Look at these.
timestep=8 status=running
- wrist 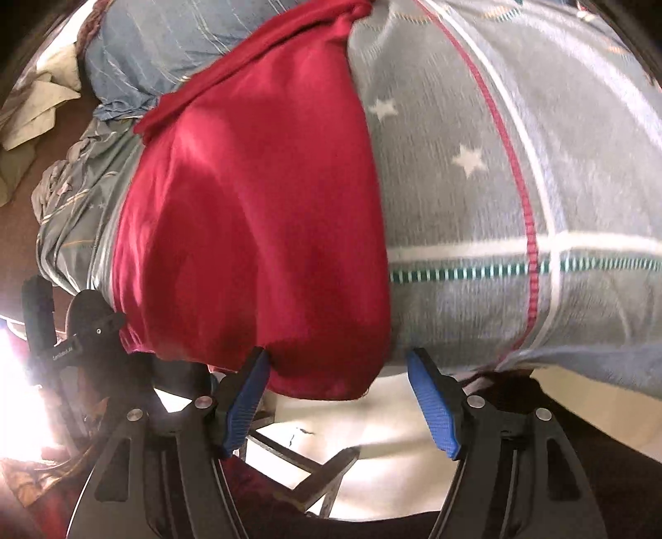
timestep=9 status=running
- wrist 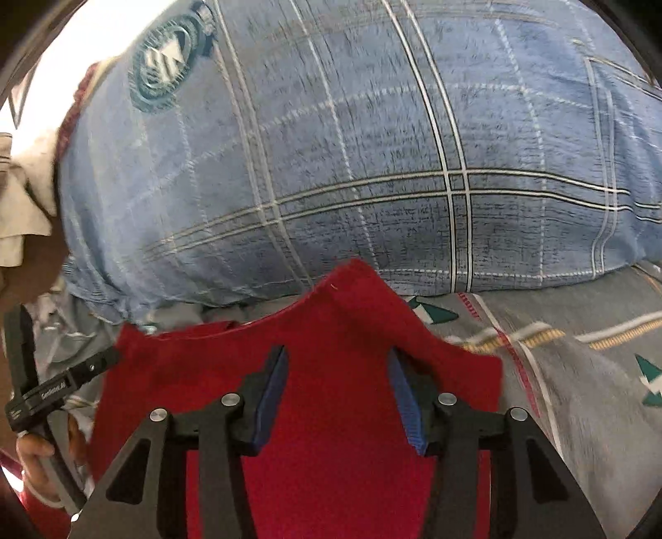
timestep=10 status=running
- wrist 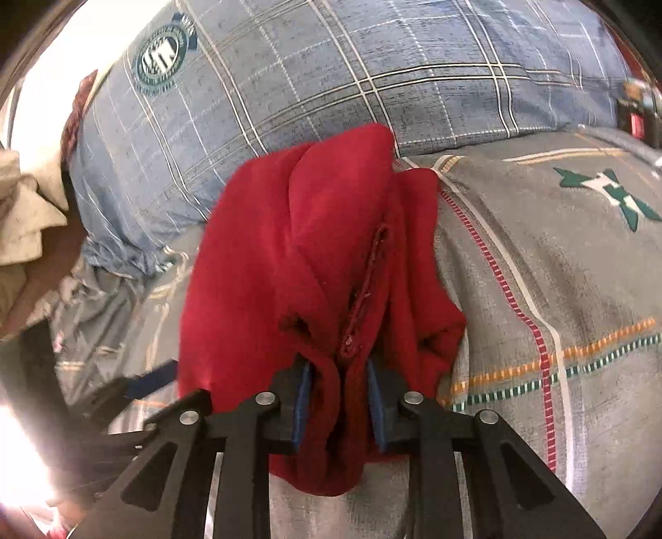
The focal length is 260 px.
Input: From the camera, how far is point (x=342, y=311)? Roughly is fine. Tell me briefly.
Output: The depth of point (x=342, y=311) is 4 inches.
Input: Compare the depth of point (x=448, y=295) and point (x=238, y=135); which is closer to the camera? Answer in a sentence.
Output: In this photo, of point (x=448, y=295) and point (x=238, y=135), the one closer to the camera is point (x=448, y=295).
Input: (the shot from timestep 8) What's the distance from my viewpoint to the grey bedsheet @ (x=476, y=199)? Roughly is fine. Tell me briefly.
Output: The grey bedsheet @ (x=476, y=199) sits 4 inches from the camera.
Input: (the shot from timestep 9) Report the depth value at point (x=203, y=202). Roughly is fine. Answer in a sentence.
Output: From where the picture was taken, point (x=203, y=202) is about 9 inches away.
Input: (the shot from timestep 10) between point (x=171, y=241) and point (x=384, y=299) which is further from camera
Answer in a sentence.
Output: Of point (x=171, y=241) and point (x=384, y=299), the one farther from the camera is point (x=171, y=241).
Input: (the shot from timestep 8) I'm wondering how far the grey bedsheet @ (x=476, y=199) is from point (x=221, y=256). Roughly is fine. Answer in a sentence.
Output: Between point (x=221, y=256) and the grey bedsheet @ (x=476, y=199), the distance is 6 inches.
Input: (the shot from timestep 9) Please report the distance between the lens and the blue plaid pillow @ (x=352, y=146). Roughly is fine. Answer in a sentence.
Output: Looking through the camera, the blue plaid pillow @ (x=352, y=146) is about 7 inches away.
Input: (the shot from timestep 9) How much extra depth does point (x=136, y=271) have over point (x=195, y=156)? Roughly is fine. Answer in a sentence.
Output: The depth of point (x=136, y=271) minus the depth of point (x=195, y=156) comes out to 4 inches.
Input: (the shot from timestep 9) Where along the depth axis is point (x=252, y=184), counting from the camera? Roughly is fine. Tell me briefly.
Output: Along the camera's viewing axis, point (x=252, y=184) is 8 inches out.
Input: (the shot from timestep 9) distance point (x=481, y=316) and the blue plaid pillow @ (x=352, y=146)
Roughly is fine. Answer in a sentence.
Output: Taking depth into account, point (x=481, y=316) and the blue plaid pillow @ (x=352, y=146) are 7 inches apart.
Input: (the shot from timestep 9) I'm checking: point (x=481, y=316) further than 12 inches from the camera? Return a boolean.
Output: False
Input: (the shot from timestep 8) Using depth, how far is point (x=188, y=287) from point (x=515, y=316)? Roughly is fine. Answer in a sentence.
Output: The vector from point (x=188, y=287) to point (x=515, y=316) has a length of 7 inches.
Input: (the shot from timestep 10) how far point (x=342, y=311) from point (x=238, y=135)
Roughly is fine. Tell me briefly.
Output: As the crow flies, point (x=342, y=311) to point (x=238, y=135) is 12 inches.
